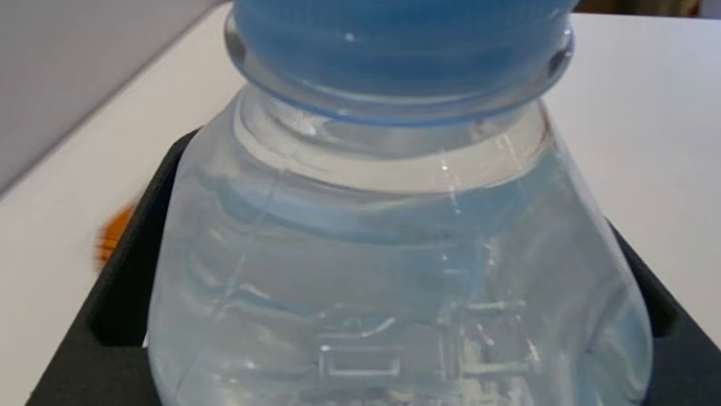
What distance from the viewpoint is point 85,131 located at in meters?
0.430

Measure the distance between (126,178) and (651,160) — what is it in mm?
306

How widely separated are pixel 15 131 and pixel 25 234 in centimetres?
7.3

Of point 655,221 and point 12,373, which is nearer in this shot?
point 12,373

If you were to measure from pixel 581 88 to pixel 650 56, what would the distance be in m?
0.064

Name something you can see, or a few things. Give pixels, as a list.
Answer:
- bottle (401, 284)

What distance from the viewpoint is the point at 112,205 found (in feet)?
1.193

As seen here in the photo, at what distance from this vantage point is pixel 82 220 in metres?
0.357

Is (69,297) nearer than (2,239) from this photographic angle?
Yes

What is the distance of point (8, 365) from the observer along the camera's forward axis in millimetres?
282

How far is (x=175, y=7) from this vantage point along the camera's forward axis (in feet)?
1.682

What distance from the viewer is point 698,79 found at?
413mm

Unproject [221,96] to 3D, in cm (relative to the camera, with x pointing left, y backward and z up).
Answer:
(10.2, -44.8, 7.7)

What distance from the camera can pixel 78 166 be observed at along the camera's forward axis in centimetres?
39.8

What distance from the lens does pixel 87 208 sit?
36.4 centimetres

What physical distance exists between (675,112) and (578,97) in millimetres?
56

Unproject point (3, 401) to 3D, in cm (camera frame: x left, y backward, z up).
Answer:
(15.8, -26.7, -8.8)
